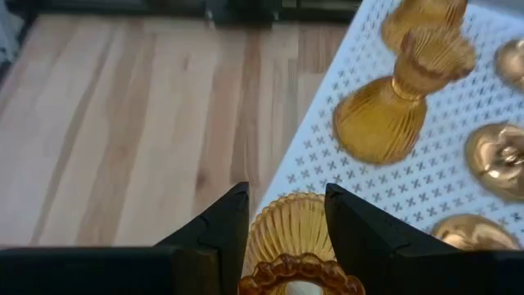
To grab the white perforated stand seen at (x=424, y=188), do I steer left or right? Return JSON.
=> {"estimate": "right"}
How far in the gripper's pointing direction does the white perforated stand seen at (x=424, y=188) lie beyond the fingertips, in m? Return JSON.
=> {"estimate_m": 0.084}
